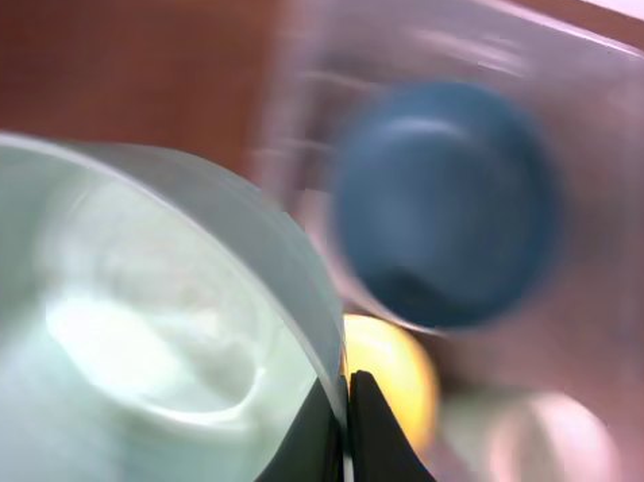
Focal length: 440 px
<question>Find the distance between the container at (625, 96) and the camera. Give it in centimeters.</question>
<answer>about 50.4cm</answer>
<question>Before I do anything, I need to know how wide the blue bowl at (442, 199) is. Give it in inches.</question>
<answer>about 7.7in</answer>
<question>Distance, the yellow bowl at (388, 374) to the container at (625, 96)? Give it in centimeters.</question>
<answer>about 43.4cm</answer>
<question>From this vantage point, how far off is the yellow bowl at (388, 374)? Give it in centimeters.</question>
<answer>about 32.3cm</answer>
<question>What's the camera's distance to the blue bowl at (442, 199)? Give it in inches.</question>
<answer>about 15.5in</answer>
